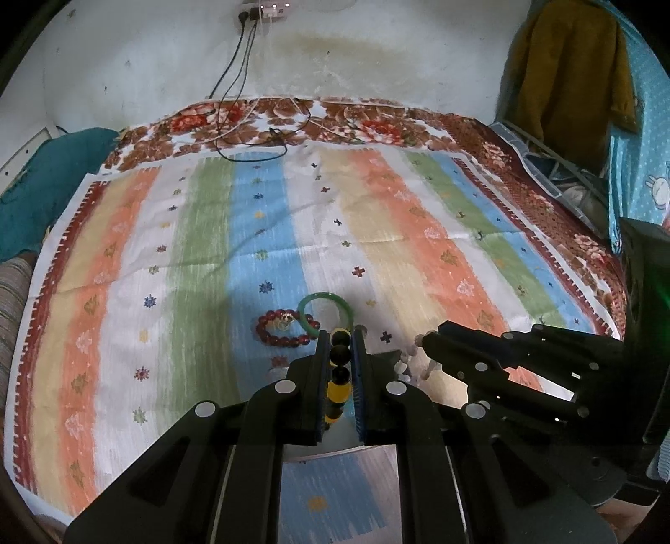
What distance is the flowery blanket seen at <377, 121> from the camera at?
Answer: 79.9 centimeters.
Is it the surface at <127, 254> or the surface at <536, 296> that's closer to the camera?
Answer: The surface at <127, 254>.
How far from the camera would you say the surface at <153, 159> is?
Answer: 55.2 centimeters.
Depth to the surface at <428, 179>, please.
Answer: 65.6 centimeters.
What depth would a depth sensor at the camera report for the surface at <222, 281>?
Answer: 35.4 centimeters.
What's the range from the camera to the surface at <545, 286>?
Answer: 45.1 centimeters.
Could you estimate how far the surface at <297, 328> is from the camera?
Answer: 32.8 centimeters.
